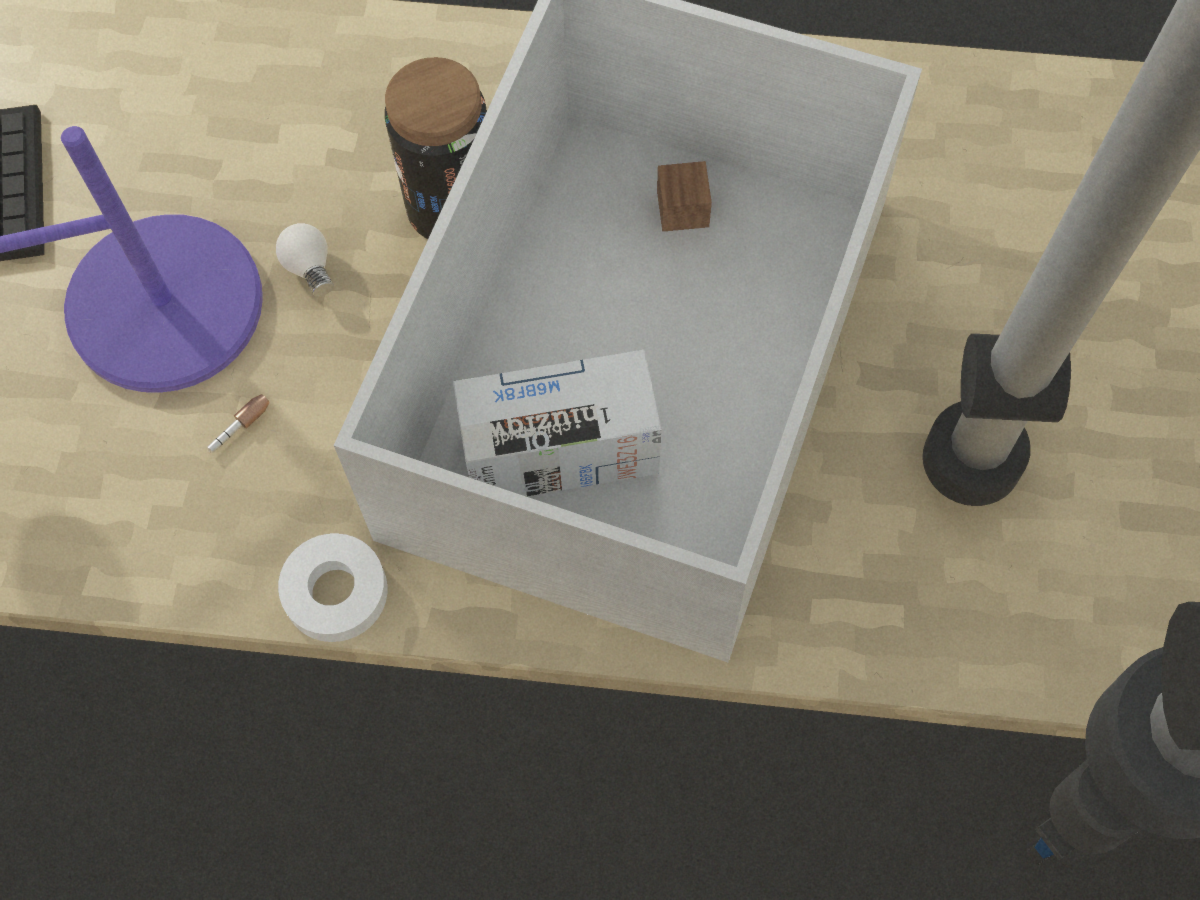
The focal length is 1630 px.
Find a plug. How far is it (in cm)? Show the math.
Pixel: (241, 420)
Edge pixels: (210, 452), (265, 397)
Size in pixels = √((265 - 210)² + (452 - 397)²) = 78 px
Real size ≈ 5.5 cm
Distance from the camera = focal length · real size / size in pixels = 1630 · 5.5 / 78 = 114.9 cm
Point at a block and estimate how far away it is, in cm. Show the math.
Pixel: (684, 196)
Edge pixels: (681, 163), (687, 228)
Size in pixels = √((687 - 681)² + (228 - 163)²) = 65 px
Real size ≈ 4.8 cm
Distance from the camera = focal length · real size / size in pixels = 1630 · 4.8 / 65 = 120.4 cm
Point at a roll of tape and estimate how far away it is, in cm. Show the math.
Pixel: (321, 562)
Edge pixels: (306, 542), (360, 633)
Size in pixels = √((360 - 306)² + (633 - 542)²) = 106 px
Real size ≈ 7.5 cm
Distance from the camera = focal length · real size / size in pixels = 1630 · 7.5 / 106 = 115.3 cm
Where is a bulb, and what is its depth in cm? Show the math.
Pixel: (305, 256)
Edge pixels: (283, 230), (329, 277)
Size in pixels = √((329 - 283)² + (277 - 230)²) = 66 px
Real size ≈ 4.7 cm
Distance from the camera = focal length · real size / size in pixels = 1630 · 4.7 / 66 = 116.1 cm
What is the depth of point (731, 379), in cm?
118.0
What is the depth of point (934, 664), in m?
1.10
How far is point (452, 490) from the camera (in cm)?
97.9
